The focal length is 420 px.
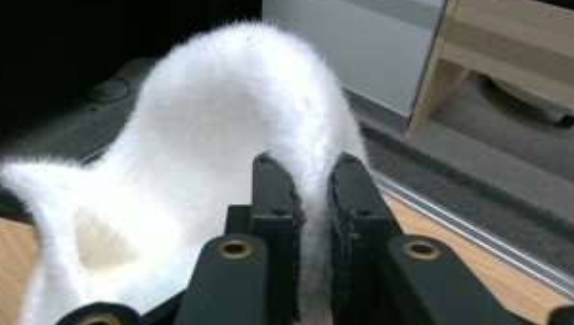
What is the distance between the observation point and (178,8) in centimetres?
162.4

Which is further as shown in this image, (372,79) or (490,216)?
(372,79)

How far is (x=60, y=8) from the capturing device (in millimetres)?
1331

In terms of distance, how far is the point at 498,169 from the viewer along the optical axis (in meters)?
1.448

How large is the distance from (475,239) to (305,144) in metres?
0.481

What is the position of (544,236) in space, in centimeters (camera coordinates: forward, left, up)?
(125.2, -75.6, -21.7)

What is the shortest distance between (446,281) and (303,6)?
5.336ft

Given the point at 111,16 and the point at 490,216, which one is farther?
the point at 111,16

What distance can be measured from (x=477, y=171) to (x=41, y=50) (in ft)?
5.023

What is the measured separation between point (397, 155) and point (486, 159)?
12.09 inches

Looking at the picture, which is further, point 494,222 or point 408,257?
point 494,222

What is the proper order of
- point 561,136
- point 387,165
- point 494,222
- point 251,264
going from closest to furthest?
1. point 251,264
2. point 494,222
3. point 387,165
4. point 561,136

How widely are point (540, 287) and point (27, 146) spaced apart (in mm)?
1599

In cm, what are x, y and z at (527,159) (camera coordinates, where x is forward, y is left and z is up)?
(148.6, -83.9, 1.0)

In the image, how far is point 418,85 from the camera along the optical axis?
1.448m

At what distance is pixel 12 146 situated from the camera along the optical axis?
146.4 cm

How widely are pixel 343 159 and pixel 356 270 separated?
38mm

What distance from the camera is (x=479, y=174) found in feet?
4.668

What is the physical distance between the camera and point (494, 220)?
1.293m

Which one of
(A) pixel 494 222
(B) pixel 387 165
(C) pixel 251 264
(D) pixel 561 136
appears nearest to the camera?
(C) pixel 251 264

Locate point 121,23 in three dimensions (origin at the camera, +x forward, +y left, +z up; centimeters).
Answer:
(155.4, 63.4, 53.1)

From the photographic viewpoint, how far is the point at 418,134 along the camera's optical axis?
1.562 m

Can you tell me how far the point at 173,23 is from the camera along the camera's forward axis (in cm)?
169.2
